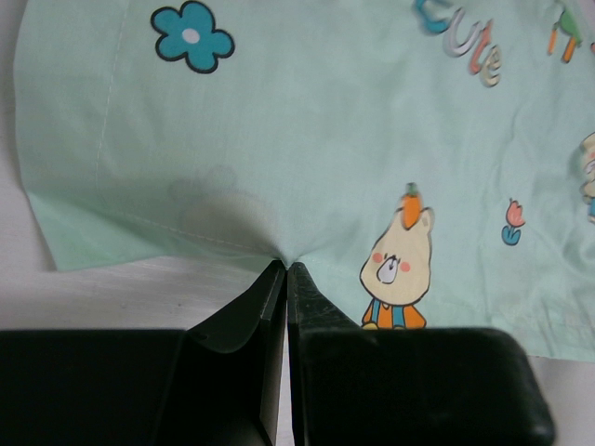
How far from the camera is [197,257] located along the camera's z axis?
0.502 feet

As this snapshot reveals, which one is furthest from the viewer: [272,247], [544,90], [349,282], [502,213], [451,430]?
[544,90]

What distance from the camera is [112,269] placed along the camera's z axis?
0.136m

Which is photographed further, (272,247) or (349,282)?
(349,282)

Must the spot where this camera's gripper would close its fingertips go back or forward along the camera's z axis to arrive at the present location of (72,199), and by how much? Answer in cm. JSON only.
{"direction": "back", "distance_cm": 2.2}

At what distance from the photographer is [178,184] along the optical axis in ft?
0.477

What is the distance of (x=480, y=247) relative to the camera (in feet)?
0.847

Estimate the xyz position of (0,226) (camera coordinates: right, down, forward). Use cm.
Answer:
(-9.9, -0.1, 11.8)

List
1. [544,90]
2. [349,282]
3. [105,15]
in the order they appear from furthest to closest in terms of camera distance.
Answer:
[544,90] → [349,282] → [105,15]

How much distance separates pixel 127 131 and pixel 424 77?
0.552 ft

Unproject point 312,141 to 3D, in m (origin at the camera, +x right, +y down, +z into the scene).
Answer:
(0.006, -0.042, 0.178)

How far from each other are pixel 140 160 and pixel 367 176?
114 mm

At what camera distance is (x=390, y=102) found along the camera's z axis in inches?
7.94

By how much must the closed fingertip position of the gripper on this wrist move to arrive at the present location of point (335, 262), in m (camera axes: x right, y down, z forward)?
(0.024, 0.002, 0.043)

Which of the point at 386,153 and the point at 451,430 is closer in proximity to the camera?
the point at 451,430

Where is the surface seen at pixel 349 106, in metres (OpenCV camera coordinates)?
(0.025, -0.063, 0.188)

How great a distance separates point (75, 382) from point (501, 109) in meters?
0.302

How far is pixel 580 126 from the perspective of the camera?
1.130 ft

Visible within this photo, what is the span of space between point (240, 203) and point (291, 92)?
0.059 metres

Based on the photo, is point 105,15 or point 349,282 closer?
point 105,15

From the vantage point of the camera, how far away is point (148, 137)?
13.9cm

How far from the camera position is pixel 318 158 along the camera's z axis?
180 mm

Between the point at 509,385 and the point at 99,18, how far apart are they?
16.1cm

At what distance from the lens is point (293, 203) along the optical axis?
17.3 centimetres

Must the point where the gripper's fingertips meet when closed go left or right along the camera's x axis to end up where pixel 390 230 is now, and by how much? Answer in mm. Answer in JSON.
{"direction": "right", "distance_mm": 58}

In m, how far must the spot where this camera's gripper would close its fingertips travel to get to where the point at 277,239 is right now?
0.024

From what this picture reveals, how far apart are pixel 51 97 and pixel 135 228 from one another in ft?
0.171
